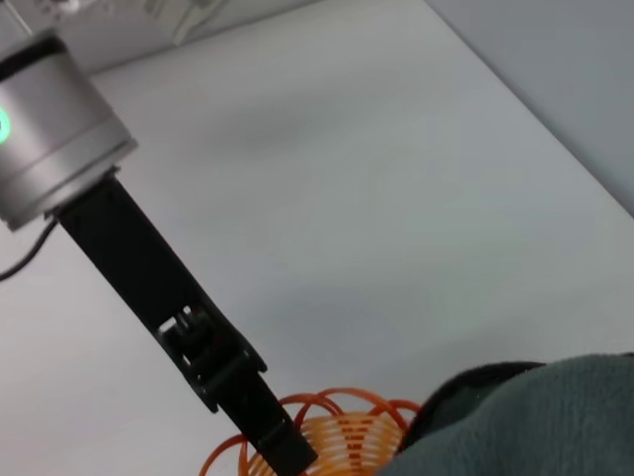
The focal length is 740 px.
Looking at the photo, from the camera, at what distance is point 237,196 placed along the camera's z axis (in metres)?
0.517

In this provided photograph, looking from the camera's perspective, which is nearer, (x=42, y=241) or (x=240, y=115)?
(x=42, y=241)

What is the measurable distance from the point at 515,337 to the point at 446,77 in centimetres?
23.0

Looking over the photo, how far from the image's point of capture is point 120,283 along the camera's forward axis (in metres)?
0.235

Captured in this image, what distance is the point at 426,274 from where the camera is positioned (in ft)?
1.533

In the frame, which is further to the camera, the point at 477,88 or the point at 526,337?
the point at 477,88

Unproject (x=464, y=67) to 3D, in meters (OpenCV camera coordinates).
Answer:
(0.114, -0.132, 0.584)

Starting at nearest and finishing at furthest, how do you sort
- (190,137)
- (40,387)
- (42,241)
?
(42,241)
(40,387)
(190,137)

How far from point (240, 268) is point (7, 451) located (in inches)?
6.72

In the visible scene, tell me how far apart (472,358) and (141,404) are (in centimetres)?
19.1

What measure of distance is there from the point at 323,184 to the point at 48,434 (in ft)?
0.774

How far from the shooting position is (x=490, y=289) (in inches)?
17.94

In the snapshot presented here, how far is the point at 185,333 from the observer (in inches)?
9.52

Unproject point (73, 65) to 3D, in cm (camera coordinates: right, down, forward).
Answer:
(-7.7, -5.4, 23.5)

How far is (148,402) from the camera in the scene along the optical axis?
0.418 meters

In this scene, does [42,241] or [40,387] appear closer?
[42,241]

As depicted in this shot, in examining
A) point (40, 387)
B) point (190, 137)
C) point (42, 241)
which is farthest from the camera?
point (190, 137)

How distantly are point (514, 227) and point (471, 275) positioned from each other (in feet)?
0.155

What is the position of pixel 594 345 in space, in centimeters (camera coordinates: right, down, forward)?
(15.9, 6.2, 43.2)

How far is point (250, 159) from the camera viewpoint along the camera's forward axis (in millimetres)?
537

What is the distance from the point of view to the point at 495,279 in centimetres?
45.9

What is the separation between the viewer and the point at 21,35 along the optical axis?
0.222 metres

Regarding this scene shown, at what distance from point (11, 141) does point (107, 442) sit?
23.9 centimetres
